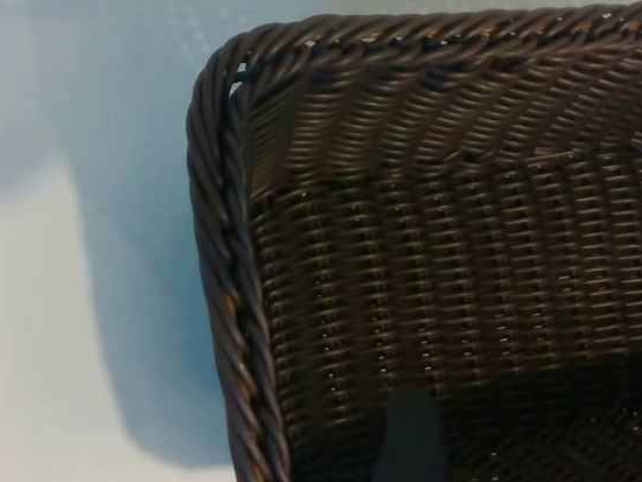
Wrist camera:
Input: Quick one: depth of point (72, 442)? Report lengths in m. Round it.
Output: 0.17
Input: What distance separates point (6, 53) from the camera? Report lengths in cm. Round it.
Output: 16
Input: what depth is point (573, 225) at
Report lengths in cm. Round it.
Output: 21
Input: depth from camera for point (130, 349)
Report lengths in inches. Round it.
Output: 7
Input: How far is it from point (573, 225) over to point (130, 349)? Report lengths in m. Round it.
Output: 0.15
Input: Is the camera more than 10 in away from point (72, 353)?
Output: No.
